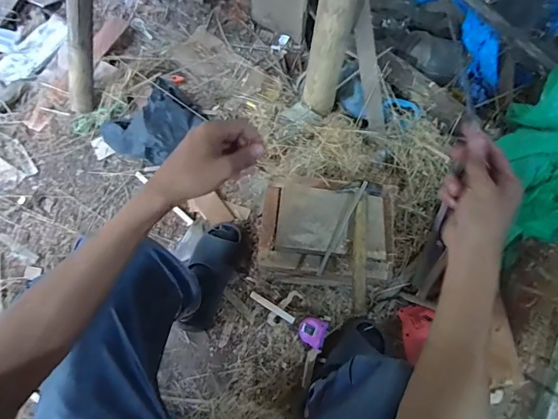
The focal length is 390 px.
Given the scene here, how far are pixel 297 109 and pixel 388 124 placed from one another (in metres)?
0.232

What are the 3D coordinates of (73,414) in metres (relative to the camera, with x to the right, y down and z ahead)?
(-0.235, 0.234, 0.449)

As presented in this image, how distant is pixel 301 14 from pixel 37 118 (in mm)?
772

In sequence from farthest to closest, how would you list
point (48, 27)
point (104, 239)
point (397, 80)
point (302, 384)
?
1. point (48, 27)
2. point (397, 80)
3. point (302, 384)
4. point (104, 239)

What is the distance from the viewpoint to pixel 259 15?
45.32 inches

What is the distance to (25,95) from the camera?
107.4 centimetres

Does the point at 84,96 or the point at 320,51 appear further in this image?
the point at 84,96

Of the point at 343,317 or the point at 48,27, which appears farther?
the point at 48,27

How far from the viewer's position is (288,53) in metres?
1.144

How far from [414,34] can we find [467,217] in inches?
34.63

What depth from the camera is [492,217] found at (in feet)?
1.230

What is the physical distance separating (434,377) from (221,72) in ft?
3.230

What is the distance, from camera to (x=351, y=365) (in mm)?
487

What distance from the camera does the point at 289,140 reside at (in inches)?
39.81

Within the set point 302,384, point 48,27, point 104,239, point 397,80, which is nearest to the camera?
point 104,239

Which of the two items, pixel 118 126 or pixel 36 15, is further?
pixel 36 15

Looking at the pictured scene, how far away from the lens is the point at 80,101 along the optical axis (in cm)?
103.4

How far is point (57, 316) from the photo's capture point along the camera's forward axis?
35.2 centimetres

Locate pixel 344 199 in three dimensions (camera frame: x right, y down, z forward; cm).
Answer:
(12.4, -1.9, 74.6)

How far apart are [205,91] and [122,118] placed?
235mm

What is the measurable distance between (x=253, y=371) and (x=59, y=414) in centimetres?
46.4

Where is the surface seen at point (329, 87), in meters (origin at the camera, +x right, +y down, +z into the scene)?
(0.125, -0.302, 0.970)

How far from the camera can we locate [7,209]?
980mm
